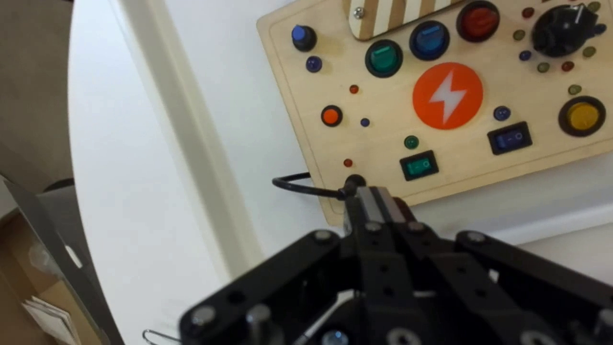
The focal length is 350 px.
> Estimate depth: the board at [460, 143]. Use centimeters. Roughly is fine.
22 cm
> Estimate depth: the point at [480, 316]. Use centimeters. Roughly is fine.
8 cm
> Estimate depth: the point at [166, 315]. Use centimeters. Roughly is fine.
34 cm
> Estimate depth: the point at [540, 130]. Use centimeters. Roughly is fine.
20 cm
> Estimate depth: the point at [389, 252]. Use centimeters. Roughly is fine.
11 cm
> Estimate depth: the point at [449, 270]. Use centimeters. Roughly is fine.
10 cm
